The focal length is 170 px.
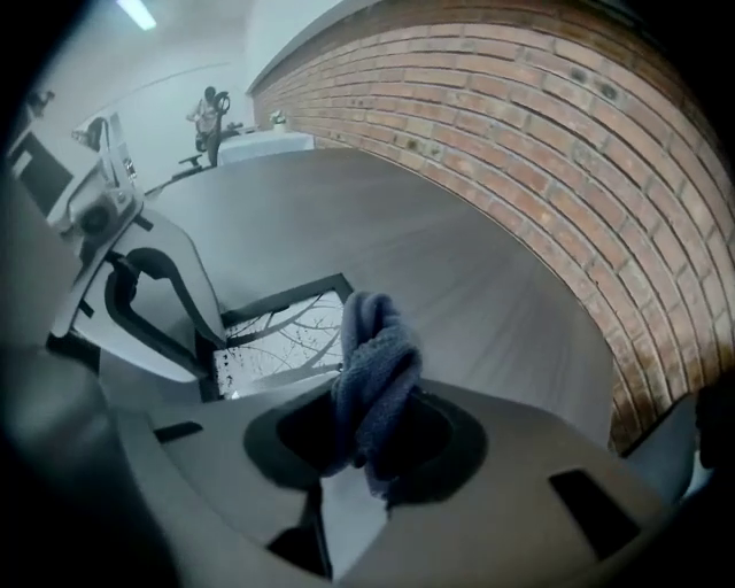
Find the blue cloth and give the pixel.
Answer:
(373, 345)

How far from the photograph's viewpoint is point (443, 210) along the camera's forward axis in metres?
0.36

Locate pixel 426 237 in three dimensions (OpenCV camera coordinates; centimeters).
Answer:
(10.1, -8.9, 27.4)

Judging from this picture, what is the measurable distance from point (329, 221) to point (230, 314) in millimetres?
194

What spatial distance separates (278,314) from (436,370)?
15.6 cm

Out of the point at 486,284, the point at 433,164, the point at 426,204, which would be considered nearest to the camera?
the point at 486,284

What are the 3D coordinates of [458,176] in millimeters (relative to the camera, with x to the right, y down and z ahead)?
(265, -328, 410)

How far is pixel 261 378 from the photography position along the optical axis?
11.4 centimetres

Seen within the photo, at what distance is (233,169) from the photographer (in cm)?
39.4

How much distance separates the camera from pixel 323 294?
174mm

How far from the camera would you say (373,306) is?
4.83 inches

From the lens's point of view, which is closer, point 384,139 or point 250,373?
point 250,373

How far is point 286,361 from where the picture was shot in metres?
0.13

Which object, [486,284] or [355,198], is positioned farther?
[355,198]

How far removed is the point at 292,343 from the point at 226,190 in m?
0.42

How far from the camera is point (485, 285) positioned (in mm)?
226

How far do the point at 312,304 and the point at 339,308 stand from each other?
2.6 cm

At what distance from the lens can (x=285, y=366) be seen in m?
0.12
